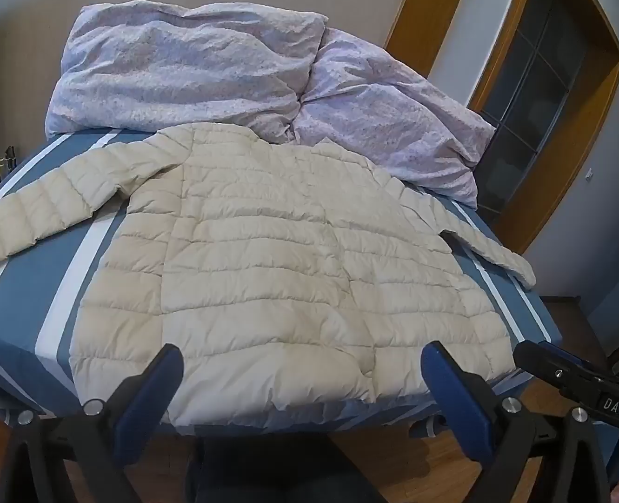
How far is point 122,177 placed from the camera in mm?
312

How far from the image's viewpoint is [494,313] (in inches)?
13.80

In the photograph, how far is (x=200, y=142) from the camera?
0.465 metres

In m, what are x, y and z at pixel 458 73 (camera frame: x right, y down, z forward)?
(0.476, -0.575, 0.699)

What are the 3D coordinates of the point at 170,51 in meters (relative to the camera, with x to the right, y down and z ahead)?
(-0.298, -0.443, 0.460)

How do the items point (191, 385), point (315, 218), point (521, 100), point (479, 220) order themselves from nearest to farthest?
point (191, 385) < point (315, 218) < point (479, 220) < point (521, 100)

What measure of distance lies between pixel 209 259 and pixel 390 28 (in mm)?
778

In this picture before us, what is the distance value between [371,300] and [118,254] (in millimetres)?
272

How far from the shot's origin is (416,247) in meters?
0.421

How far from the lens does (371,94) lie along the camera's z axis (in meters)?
0.586

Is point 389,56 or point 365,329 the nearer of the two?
point 365,329

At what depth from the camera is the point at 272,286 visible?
256 millimetres

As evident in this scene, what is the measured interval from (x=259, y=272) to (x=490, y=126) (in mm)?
906

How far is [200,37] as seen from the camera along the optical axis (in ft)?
1.505

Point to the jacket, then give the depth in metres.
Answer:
[287, 280], 0.269 metres

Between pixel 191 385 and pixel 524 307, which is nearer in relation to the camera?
pixel 191 385

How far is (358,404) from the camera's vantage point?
0.206m

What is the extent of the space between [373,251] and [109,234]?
336 mm

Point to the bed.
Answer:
[22, 298]
